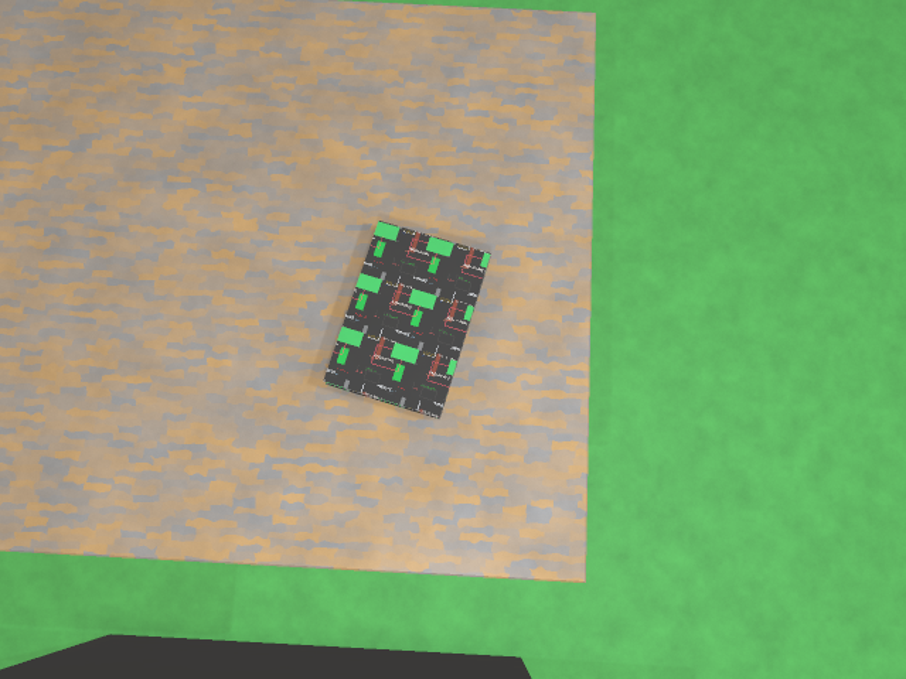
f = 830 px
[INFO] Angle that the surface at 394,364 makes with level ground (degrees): 0
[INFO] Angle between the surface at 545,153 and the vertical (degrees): 90
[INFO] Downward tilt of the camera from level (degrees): 78
